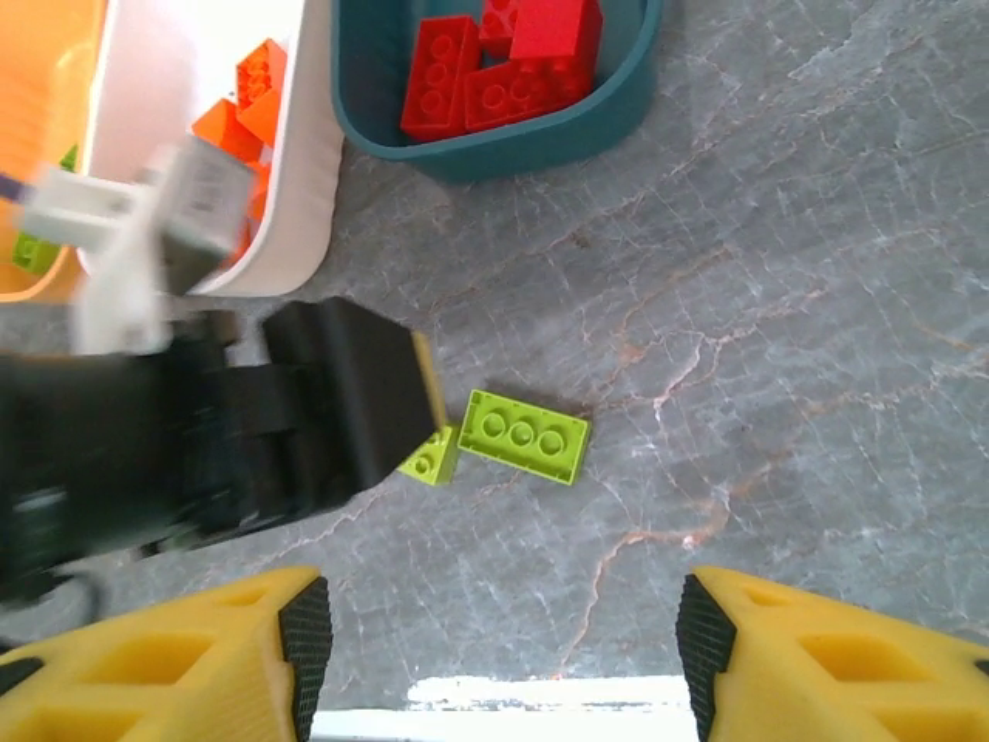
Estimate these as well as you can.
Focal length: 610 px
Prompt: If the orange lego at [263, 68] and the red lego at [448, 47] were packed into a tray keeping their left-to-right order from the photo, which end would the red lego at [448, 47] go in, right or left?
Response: Right.

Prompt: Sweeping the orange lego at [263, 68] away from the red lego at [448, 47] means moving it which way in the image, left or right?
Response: Left.

